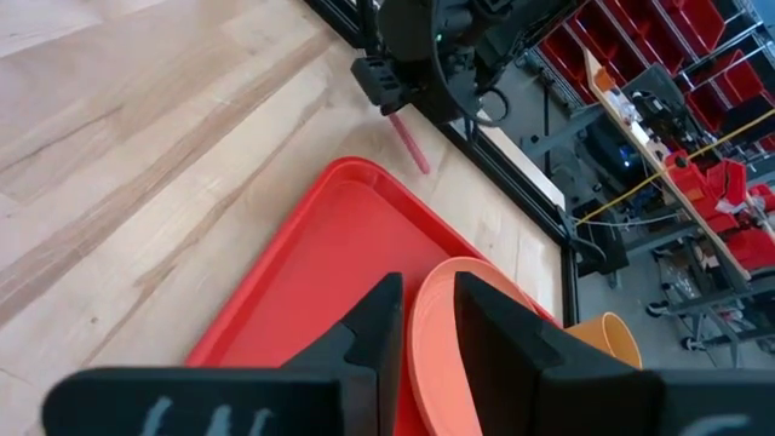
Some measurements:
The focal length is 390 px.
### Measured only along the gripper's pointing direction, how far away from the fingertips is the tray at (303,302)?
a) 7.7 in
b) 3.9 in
a)

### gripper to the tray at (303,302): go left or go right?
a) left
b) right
a)

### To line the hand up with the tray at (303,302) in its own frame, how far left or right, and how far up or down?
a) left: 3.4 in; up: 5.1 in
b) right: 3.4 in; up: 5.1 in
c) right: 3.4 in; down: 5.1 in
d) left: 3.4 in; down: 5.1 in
d)

